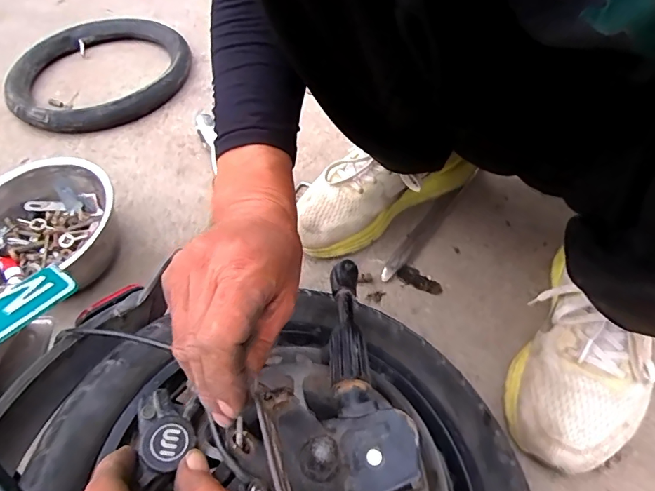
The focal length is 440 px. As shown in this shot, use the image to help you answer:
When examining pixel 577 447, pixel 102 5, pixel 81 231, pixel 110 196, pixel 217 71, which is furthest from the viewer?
pixel 102 5

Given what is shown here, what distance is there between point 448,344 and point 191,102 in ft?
1.88

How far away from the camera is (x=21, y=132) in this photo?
2.289ft

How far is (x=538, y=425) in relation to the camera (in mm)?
381

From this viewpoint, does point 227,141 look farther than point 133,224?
No

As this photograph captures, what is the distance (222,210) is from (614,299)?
0.25m

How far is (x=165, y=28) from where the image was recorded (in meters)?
0.84

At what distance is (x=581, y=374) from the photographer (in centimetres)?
38.7

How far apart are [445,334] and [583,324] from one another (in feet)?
0.42

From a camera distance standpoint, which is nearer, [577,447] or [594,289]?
[594,289]

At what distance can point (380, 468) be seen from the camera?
248mm

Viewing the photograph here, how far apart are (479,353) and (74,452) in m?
0.37

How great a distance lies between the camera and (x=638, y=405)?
1.270 ft

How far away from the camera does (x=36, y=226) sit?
0.54 metres

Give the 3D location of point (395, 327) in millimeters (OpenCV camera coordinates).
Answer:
(61, 74, 401)

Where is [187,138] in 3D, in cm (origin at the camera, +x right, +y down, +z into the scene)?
(-22.0, -16.8, 68.6)

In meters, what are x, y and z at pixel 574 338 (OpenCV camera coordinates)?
(0.213, 0.080, 0.391)

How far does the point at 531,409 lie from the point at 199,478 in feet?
0.97

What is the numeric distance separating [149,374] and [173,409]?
0.240ft

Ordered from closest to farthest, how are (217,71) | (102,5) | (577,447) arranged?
1. (217,71)
2. (577,447)
3. (102,5)

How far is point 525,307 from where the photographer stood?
485mm

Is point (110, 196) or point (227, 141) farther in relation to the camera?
point (110, 196)

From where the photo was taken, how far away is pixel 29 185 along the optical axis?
1.767ft
